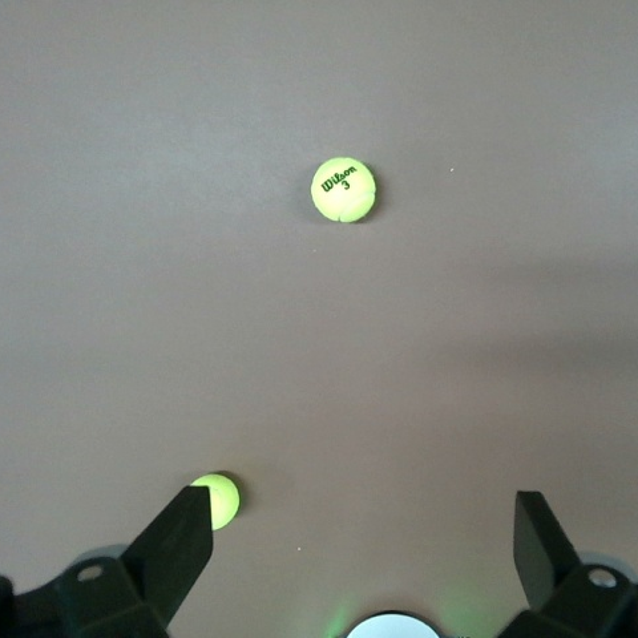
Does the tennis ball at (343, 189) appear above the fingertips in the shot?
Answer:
yes
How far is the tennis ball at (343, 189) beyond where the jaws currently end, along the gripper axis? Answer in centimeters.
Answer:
38.3
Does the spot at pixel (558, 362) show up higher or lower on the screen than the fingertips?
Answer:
higher
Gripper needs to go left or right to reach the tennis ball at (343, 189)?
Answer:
left
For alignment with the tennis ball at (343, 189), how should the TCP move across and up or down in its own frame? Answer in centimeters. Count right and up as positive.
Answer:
-4.5, 16.9
